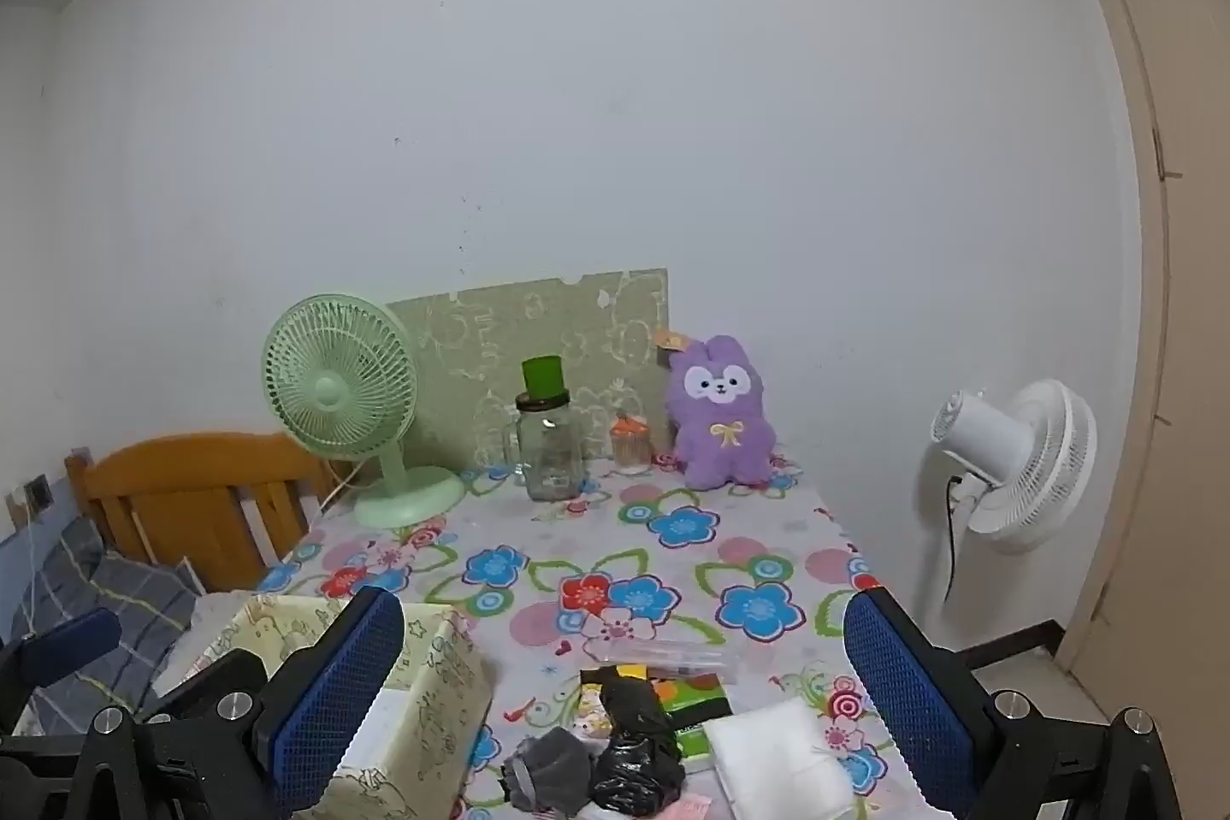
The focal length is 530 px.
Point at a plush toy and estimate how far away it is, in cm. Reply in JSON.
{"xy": [725, 439], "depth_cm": 67.6}
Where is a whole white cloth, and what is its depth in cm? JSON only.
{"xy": [783, 782], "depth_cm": 24.6}
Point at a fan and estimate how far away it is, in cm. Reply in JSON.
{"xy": [340, 385], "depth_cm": 55.0}
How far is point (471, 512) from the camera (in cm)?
69.3
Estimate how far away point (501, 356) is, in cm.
78.2
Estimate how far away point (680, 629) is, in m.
0.440
